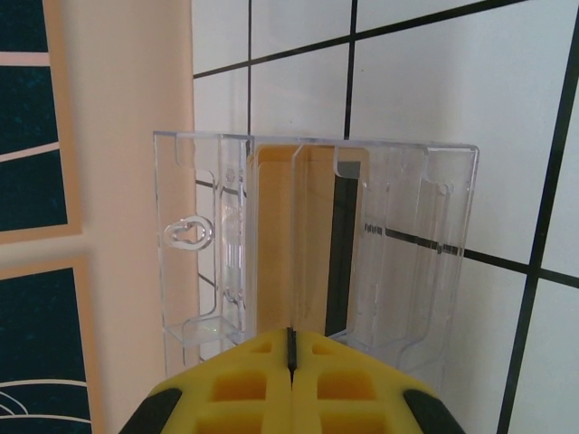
Say which is more distant from the camera: the spot at pixel (149, 79) or the tan card @ (281, 235). spot at pixel (149, 79)
Work out how far the black card @ (339, 254) is from the camera's viewpoint. Use cm. Just the number. 17.0
How far back from the lens is the spot at pixel (374, 127)? Use cm. Just the number. 18.4
Of the spot at pixel (68, 102) and the spot at pixel (302, 51), which sits deeper in the scene? spot at pixel (68, 102)
Tell me how far into the scene the spot at pixel (302, 163) sits, measured from the camera. Use cm. Just the number. 14.8
Tell me if the spot at pixel (35, 103) is farther away than the spot at pixel (244, 398). Return a boolean. true
What distance is there between the tan card @ (281, 235) and the black card @ (339, 254)? Use cm. Just the number. 3.1
How far is it from the spot at pixel (302, 51) over to the spot at pixel (302, 163)? Use cm. Just the number. 10.6
